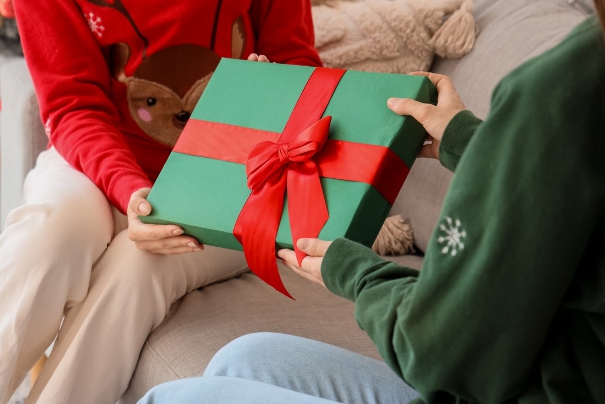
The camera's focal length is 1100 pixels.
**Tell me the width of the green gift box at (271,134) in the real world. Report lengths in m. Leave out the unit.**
0.34

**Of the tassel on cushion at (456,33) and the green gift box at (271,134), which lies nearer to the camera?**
green gift box

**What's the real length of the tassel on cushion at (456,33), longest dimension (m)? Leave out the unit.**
0.10

